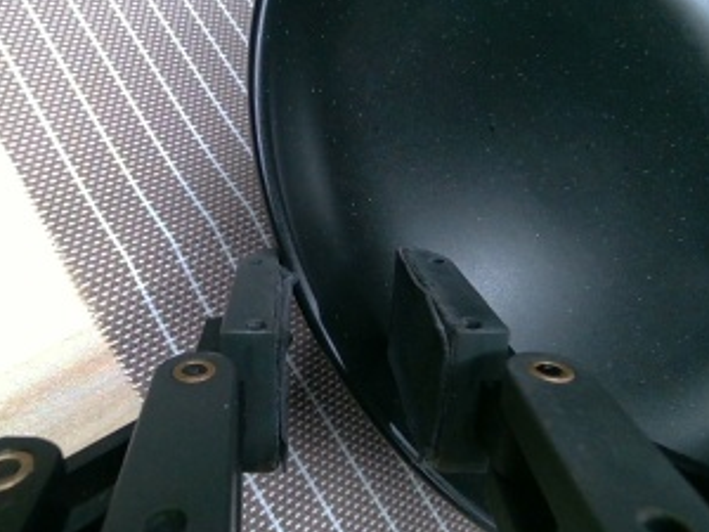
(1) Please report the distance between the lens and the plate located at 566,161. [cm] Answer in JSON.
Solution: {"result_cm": 16.9}
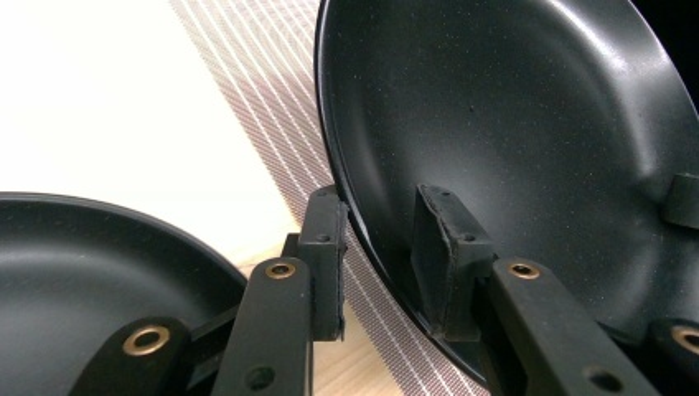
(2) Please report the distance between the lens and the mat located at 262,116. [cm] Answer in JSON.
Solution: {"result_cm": 25.0}
